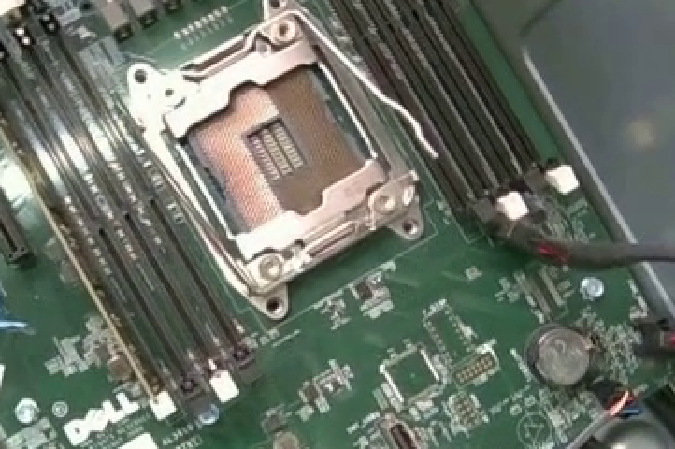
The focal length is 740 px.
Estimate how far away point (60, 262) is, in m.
0.257
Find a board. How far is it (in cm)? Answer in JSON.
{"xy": [412, 332], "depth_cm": 26.1}
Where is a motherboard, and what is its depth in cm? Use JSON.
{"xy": [75, 204], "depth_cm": 25.5}
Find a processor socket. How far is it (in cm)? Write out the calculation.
Position in the image: (283, 167)
Edge pixels: (226, 43), (346, 248)
Apparent span = √((346 − 226)² + (248 − 43)²) = 238 px
True span ≈ 8.4 cm
Distance = focal length × true span ÷ apparent span = 740 × 8.4 ÷ 238 = 26.1 cm
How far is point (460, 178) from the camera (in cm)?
26.3
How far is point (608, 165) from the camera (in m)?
0.250
